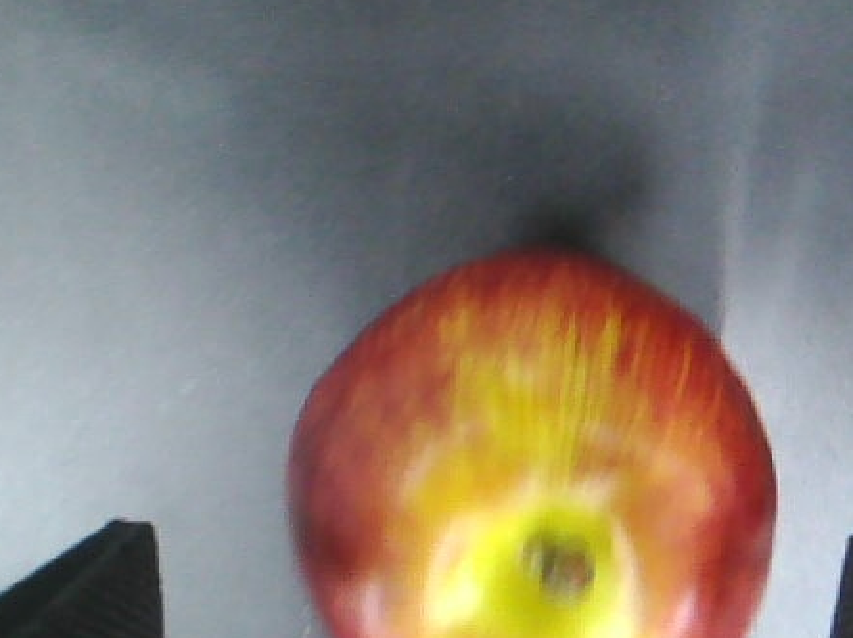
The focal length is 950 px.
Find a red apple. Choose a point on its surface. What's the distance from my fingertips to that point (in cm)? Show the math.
Where the fingertips would meet: at (504, 599), depth ≈ 12.0 cm
Red apple: at (531, 485), depth ≈ 12.7 cm
Forward = object depth − fingertip depth = 12.7 − 12.0 = 0.7 cm
Right of the fingertips ≈ 0.4 cm
Down from the fingertips ≈ -1.3 cm
Distance = √(forward² + right² + down²) = √(0.7² + 0.4² + (-1.3)²) = 1.5 cm
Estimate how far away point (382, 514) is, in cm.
13.2
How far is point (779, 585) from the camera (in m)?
0.214
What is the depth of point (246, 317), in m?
0.211
